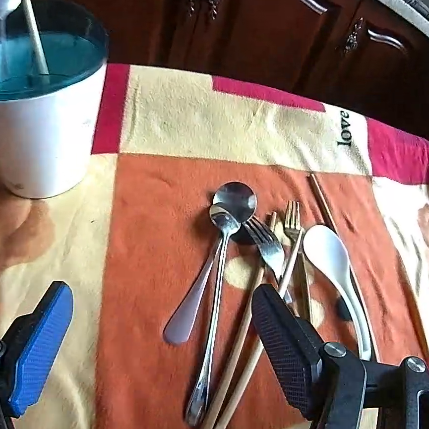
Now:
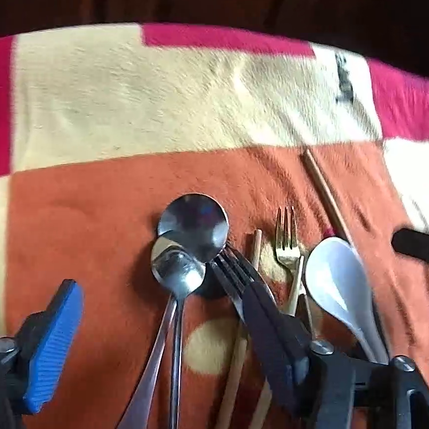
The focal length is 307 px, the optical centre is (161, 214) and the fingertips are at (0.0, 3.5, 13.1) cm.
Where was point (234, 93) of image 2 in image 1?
[266, 130]
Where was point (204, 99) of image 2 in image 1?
[247, 131]
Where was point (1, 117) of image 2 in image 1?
[116, 116]
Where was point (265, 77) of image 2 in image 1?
[288, 122]
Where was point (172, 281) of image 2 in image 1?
[221, 226]
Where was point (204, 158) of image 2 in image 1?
[243, 167]
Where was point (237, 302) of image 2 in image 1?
[260, 246]
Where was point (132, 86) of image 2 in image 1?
[202, 114]
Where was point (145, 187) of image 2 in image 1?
[205, 176]
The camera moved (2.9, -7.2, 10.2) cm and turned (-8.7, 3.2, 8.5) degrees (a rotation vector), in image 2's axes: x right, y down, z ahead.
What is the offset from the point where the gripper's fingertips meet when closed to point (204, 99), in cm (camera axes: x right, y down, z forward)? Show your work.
Match in image 1: (247, 131)
Lens distortion: too large to triangulate
Estimated depth ≈ 21.9 cm
Right of the camera ≈ 3.3 cm
Down from the camera ≈ -8.7 cm
From the fingertips = (right, down, depth) − fingertips = (3.3, -8.7, 21.9) − (0.0, 3.5, 13.1) = (3.3, -12.2, 8.8) cm
Would closing now pinch that exact spot? no
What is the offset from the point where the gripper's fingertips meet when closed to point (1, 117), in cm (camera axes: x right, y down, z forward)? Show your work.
Match in image 1: (116, 116)
Lens distortion: too large to triangulate
Estimated depth ≈ 18.8 cm
Right of the camera ≈ -11.3 cm
Down from the camera ≈ -6.9 cm
From the fingertips = (right, down, depth) − fingertips = (-11.3, -6.9, 18.8) − (0.0, 3.5, 13.1) = (-11.3, -10.4, 5.7) cm
Would closing now pinch that exact spot? no
